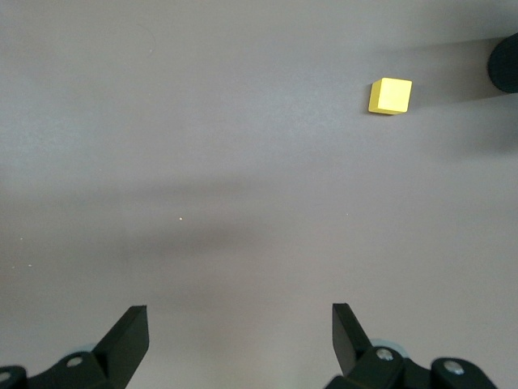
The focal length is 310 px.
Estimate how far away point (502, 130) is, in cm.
55.9
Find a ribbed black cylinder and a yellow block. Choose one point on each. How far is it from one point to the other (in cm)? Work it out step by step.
Ribbed black cylinder: at (503, 65), depth ≈ 51.3 cm
Yellow block: at (391, 92), depth ≈ 50.5 cm
Difference across the image ≈ 19.5 cm
Depth difference = 51.3 - 50.5 = 0.8 cm
Total distance = √(difference across the image² + depth difference²) = √(19.5² + 0.8²) = 19.5 cm
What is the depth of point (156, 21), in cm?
53.5
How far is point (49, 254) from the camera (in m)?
0.61
